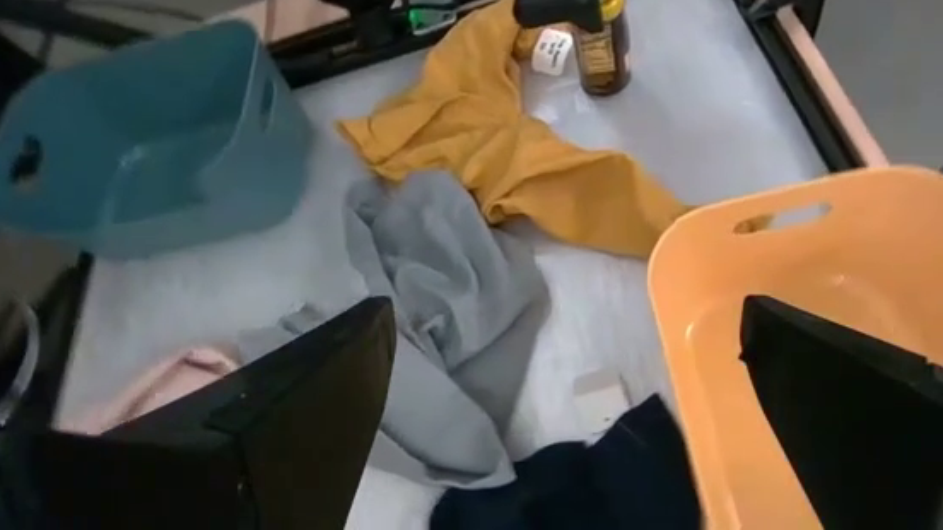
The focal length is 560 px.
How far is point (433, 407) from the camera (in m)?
0.381
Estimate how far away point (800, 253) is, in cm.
38.9
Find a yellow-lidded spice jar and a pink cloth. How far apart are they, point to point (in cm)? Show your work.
Yellow-lidded spice jar: pixel (600, 45), depth ≈ 48.8 cm
Pink cloth: pixel (190, 370), depth ≈ 45.2 cm
Offset in the image plane ≈ 44.0 cm
Depth offset = 48.8 - 45.2 = 3.6 cm
Distance = sqrt(offset in the image plane^2 + depth offset^2) = sqrt(44.0^2 + 3.6^2) = 44.1 cm
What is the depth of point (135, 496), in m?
0.045
